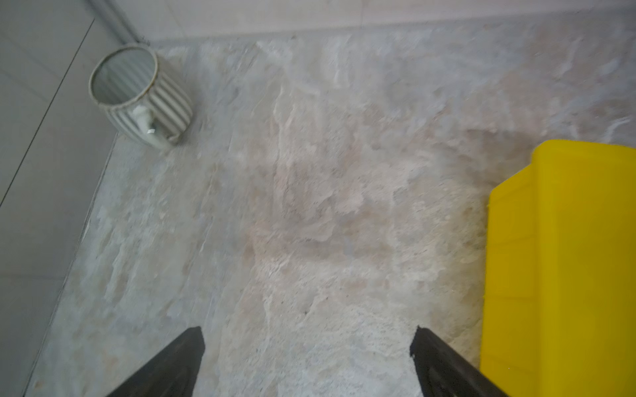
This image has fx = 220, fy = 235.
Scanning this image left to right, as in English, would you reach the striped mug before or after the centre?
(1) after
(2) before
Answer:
(2) before
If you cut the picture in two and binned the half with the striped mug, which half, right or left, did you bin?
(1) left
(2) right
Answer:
(1) left
